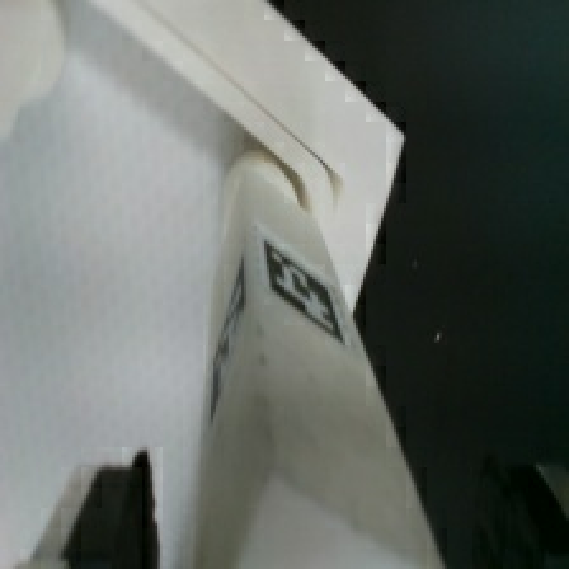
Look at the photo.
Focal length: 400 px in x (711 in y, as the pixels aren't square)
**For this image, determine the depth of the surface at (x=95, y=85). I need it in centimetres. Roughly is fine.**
16

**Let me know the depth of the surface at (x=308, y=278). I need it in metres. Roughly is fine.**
0.11

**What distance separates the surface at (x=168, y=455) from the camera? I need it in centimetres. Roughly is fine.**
20

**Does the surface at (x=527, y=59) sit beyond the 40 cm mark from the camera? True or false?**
false

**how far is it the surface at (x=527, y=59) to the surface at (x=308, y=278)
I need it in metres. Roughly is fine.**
0.16

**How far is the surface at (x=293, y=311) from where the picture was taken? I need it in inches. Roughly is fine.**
3

